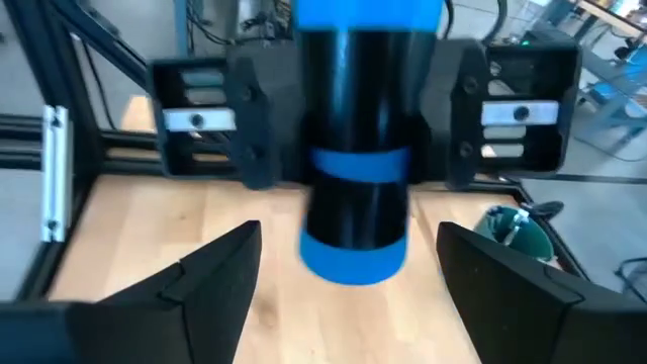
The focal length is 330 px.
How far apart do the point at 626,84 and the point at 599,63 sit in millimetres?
272

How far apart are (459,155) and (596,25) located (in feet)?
13.631

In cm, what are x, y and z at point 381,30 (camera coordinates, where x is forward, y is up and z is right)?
(10.0, 4.5, 1.8)

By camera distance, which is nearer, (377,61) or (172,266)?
(172,266)

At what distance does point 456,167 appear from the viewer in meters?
0.135

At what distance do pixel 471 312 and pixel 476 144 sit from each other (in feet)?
0.234

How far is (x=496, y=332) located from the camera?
76mm

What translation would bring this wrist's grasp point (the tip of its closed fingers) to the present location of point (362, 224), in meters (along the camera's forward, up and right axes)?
(0.009, 0.002, 0.004)

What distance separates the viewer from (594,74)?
9.202 feet

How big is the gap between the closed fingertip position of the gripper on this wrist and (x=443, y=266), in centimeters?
3.0

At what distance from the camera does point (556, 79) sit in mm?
143

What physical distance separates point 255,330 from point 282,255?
0.329ft

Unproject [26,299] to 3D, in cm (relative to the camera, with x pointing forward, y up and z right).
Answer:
(32.8, -12.1, -29.7)

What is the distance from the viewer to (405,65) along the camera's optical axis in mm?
107

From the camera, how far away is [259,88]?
0.129 m

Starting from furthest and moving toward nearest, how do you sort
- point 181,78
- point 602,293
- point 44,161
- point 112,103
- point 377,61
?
point 112,103, point 44,161, point 181,78, point 377,61, point 602,293

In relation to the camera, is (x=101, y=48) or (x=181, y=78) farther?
(x=101, y=48)

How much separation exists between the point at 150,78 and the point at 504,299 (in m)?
0.156

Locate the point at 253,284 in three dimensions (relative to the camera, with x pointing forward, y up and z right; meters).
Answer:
(0.098, -0.031, -0.020)

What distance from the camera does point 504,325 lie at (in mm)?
73

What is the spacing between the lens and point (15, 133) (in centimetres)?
44.1

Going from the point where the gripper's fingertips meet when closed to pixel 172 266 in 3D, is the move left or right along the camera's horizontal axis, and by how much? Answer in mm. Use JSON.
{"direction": "left", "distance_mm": 43}

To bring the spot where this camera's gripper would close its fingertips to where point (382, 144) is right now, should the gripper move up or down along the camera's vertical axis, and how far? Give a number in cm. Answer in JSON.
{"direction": "up", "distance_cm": 3.1}

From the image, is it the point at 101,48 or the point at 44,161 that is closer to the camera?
the point at 101,48

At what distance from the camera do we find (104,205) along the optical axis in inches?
16.53

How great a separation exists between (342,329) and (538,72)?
336mm

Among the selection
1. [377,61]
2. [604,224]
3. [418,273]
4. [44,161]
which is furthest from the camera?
[604,224]
